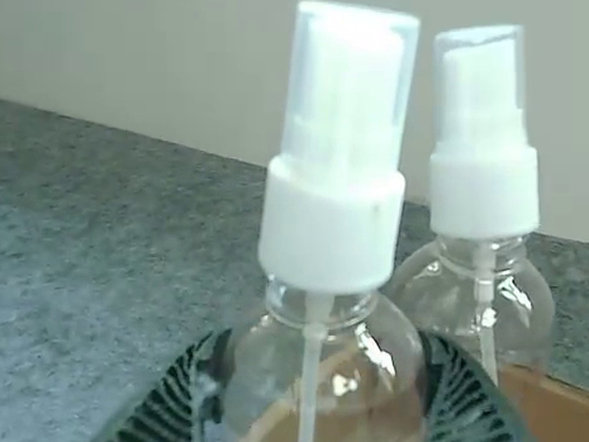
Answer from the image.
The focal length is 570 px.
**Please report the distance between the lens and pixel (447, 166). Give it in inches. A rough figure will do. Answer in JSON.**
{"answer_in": 5}

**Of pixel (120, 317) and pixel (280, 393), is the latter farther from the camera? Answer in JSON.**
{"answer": false}

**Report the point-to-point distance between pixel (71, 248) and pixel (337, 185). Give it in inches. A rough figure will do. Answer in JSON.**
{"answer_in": 10}

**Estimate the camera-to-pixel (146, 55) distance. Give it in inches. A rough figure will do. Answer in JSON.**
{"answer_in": 16}

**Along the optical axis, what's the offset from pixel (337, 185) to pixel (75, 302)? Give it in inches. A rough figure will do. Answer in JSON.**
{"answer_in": 7}

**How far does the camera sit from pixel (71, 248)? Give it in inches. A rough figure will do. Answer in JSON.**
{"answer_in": 12}

